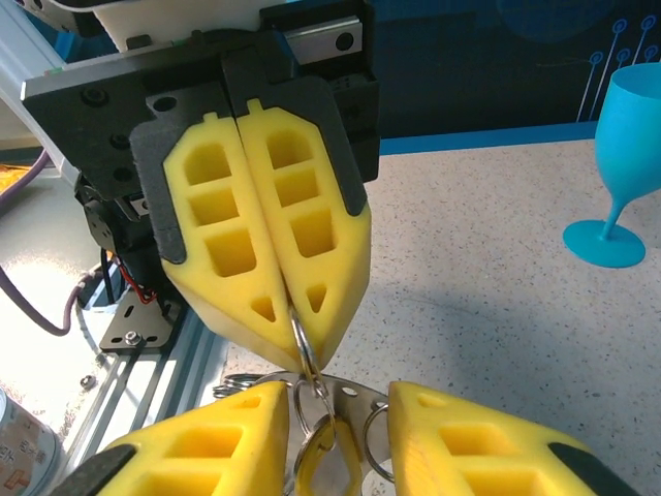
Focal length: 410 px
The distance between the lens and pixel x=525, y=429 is 6.7 cm.
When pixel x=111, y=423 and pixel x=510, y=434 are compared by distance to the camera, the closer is pixel x=510, y=434.
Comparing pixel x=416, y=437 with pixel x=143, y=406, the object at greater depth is pixel x=143, y=406.
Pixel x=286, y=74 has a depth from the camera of 11.1 cm.
